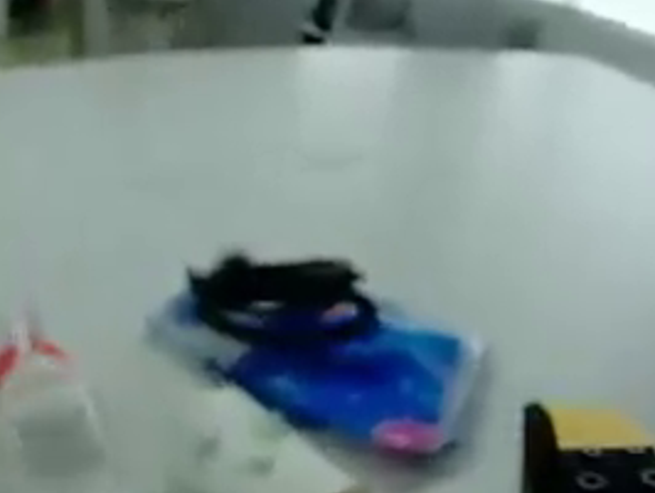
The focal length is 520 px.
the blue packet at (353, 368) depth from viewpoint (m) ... 0.30
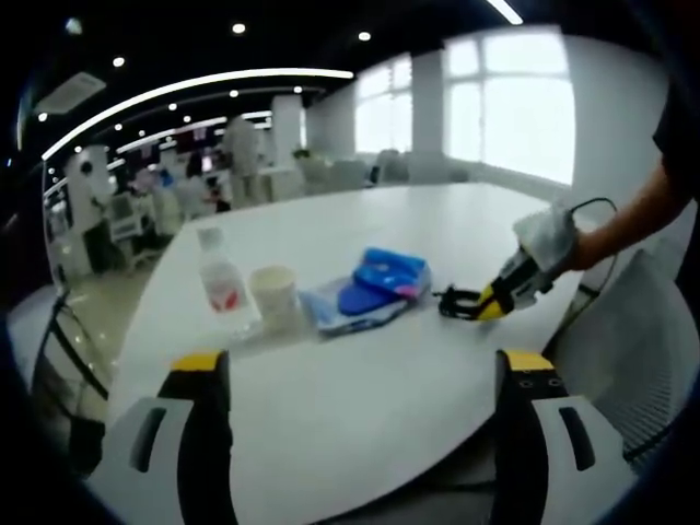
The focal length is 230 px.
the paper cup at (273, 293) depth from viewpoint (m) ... 0.29
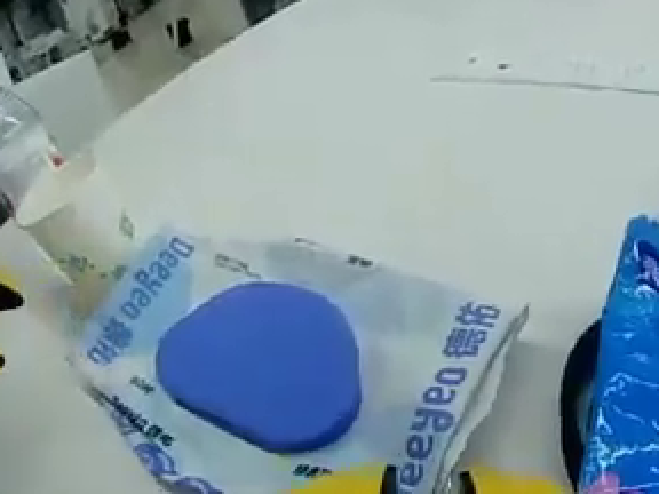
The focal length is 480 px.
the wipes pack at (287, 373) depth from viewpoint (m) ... 0.20
